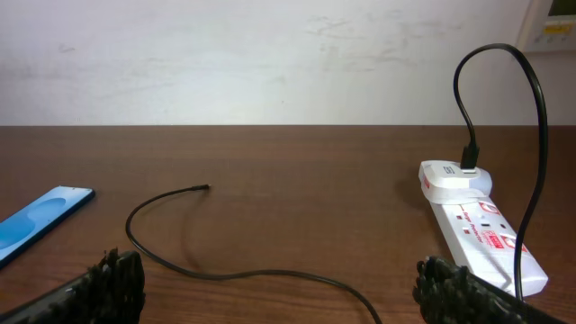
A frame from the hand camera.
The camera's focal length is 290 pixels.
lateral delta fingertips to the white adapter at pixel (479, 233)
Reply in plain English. 19.9 centimetres right, more or less.
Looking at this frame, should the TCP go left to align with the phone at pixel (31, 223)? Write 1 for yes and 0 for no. 1
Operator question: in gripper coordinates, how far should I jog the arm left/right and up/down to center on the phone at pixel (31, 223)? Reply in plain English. You'd move 33.4 centimetres left and 16.0 centimetres down.
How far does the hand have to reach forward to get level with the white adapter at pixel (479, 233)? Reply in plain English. 17.0 centimetres.
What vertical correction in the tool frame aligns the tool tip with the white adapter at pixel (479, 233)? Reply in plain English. Shift 12.1 centimetres down.
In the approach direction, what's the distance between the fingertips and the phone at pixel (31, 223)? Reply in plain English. Close to 23.5 centimetres.
